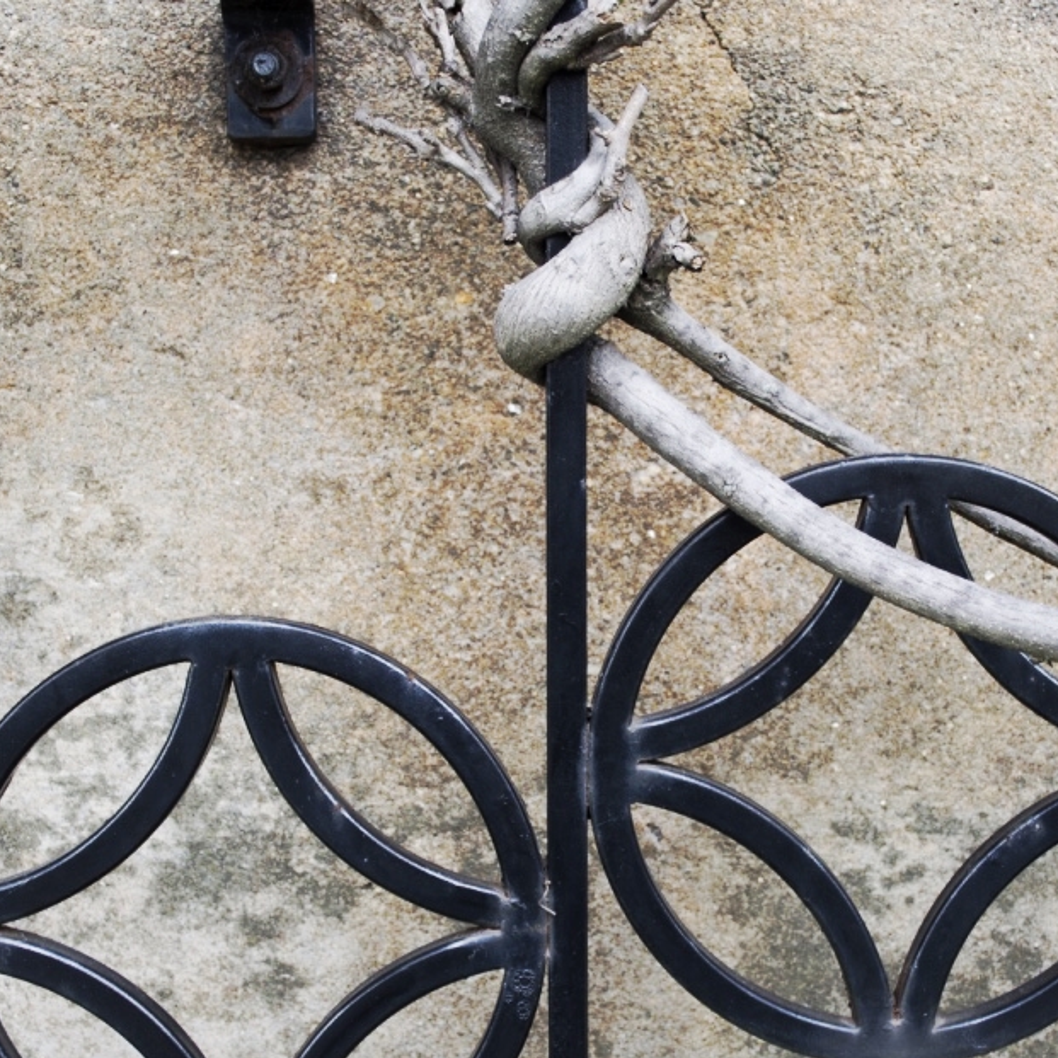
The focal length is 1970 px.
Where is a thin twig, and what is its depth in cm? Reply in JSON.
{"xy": [437, 154], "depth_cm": 52.0}
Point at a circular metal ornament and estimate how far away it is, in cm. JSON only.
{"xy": [140, 1016], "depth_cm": 50.7}
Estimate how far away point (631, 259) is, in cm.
48.3
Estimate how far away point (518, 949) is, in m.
0.506
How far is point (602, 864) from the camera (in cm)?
51.4
